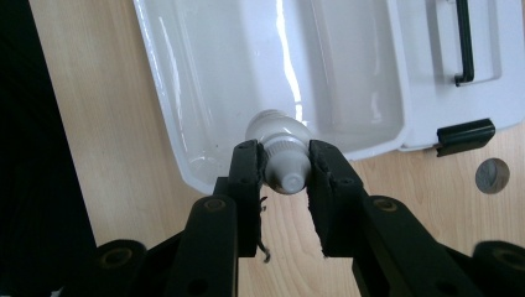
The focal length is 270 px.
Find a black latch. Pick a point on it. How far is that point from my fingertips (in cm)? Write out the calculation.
Where the fingertips would meet: at (283, 164), depth ≈ 11.2 cm
Black latch: at (467, 136), depth ≈ 31.2 cm
Ahead = object depth − fingertip depth = 31.2 − 11.2 = 20.0 cm
Right of the fingertips ≈ 23.1 cm
Down from the fingertips ≈ -2.0 cm
Straight-line distance = √(ahead² + right² + down²) = √(20.0² + 23.1² + (-2.0)²) = 30.6 cm
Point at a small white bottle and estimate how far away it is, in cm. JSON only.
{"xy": [282, 135], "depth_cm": 10.8}
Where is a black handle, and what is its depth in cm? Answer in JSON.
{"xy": [466, 77], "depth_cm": 30.0}
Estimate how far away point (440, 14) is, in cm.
30.5
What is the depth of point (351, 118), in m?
0.304
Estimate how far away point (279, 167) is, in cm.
9.4
